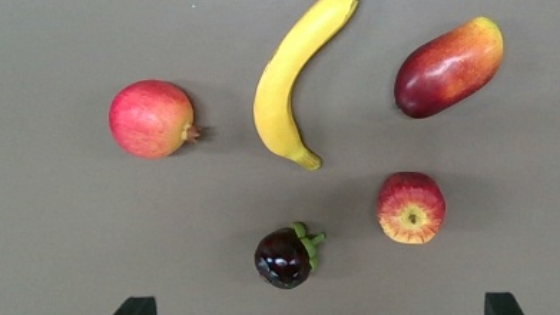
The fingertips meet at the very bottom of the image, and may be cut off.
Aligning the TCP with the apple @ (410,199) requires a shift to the right.
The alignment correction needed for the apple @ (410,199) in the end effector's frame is 6cm to the right and 7cm down.
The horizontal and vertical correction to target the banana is 2cm to the left and 10cm up.
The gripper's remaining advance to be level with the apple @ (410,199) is 37cm.
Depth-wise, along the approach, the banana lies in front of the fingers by 38cm.
